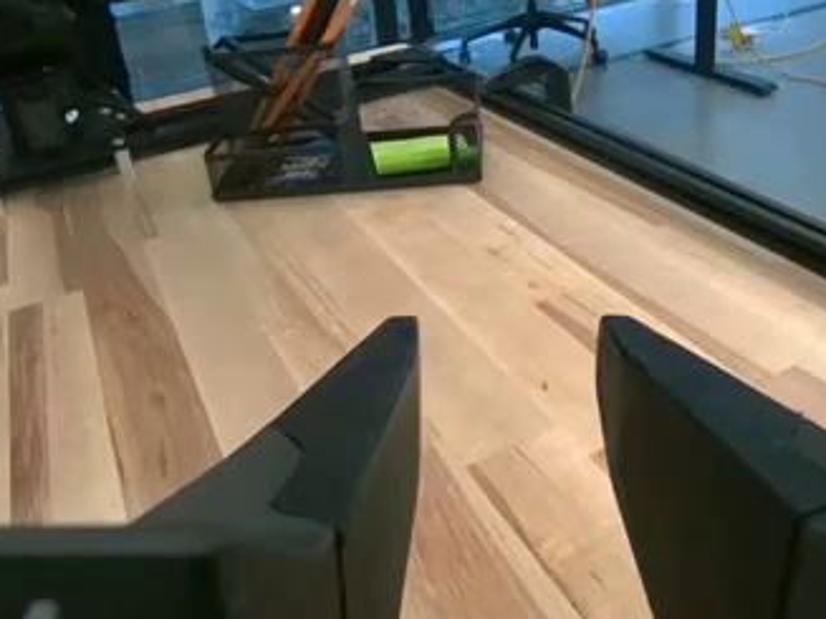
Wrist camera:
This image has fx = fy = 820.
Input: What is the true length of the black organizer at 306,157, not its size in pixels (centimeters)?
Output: 22.6 cm
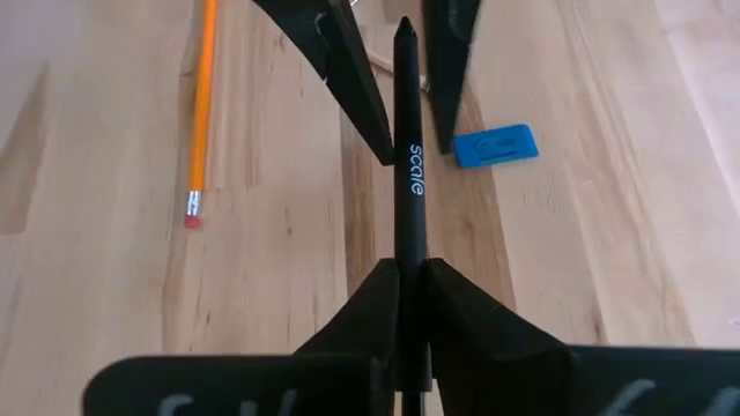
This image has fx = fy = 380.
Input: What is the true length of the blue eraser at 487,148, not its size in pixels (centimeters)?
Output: 4.8 cm
